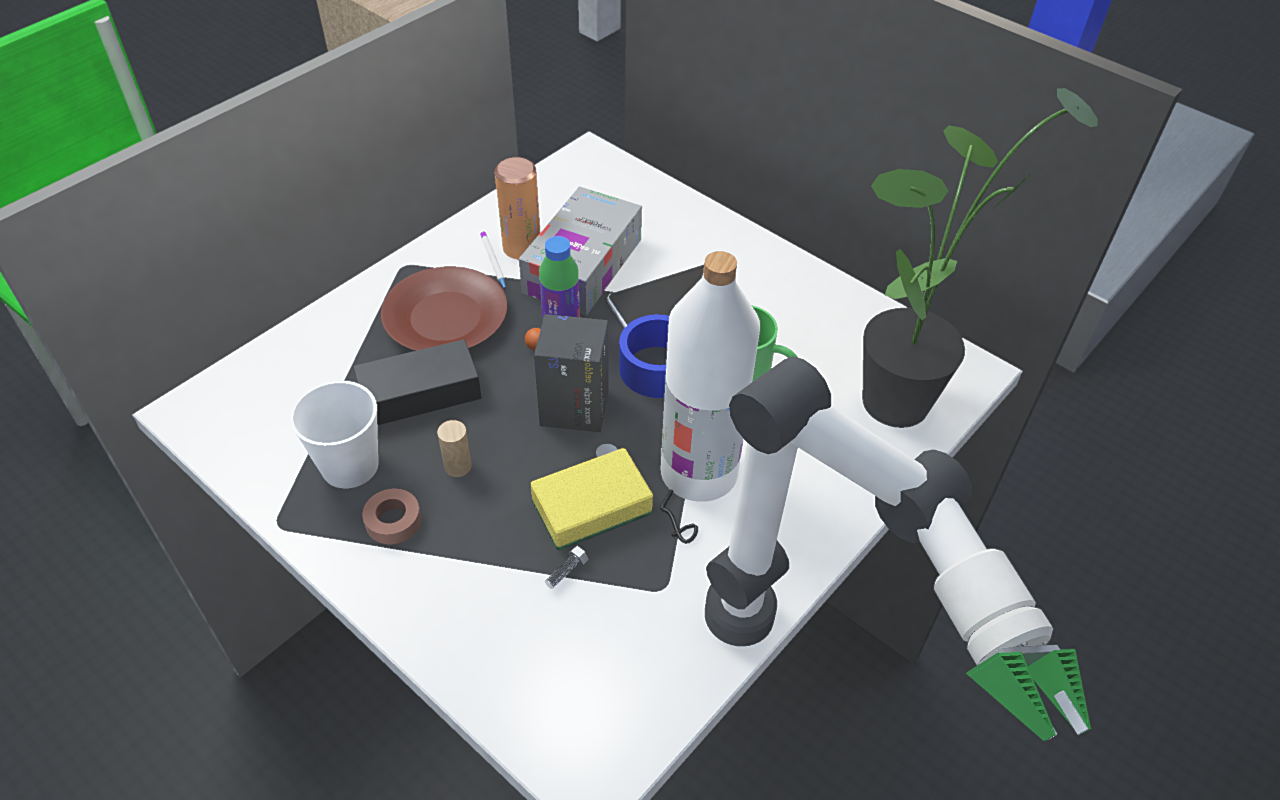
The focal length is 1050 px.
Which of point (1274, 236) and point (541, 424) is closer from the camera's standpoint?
point (541, 424)

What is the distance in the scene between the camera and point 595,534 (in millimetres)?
1121

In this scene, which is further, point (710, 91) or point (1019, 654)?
point (710, 91)

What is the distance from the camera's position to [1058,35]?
7.338 ft

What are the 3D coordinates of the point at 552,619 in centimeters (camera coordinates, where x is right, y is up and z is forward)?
(-8.8, -22.1, 106.0)

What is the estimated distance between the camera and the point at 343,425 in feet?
3.863

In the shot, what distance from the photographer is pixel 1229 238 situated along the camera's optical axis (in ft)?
9.448

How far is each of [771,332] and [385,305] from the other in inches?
19.19

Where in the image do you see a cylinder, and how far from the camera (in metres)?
(454, 448), 1.136 metres

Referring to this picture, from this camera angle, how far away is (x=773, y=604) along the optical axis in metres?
1.036

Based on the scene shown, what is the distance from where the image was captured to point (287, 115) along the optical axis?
139.5 centimetres

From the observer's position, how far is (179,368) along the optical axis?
58.21 inches

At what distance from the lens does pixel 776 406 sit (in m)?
0.782

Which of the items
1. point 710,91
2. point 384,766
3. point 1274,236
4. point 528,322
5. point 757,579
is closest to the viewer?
point 757,579

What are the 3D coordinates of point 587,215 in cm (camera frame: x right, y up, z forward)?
(-6.9, 24.3, 138.5)

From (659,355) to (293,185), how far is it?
0.585 m

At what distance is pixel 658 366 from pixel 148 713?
51.63 inches

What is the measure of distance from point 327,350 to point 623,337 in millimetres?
369
